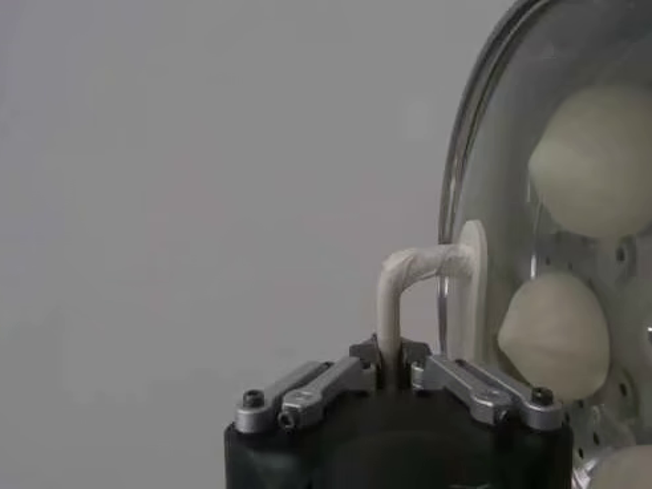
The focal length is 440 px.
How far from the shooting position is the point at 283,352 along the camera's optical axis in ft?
1.725

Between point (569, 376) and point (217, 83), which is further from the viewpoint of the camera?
point (217, 83)

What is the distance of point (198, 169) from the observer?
53.3 centimetres

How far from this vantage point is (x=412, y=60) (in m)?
0.539

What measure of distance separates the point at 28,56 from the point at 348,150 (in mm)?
388

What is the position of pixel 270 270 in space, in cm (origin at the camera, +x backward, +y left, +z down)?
(-52.9, 6.5, 3.1)

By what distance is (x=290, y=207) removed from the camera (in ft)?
1.746

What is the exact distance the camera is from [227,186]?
532 mm

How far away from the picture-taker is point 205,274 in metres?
0.528

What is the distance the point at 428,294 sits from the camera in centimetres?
53.0

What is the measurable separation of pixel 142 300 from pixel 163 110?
226 millimetres

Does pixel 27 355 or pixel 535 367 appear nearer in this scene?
pixel 535 367

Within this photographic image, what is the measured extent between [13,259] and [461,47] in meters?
0.590

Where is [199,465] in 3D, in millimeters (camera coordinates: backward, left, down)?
(-520, 146, 258)

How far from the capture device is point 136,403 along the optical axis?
0.521m

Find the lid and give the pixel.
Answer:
[466,160]

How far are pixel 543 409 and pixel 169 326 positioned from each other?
1.515 ft
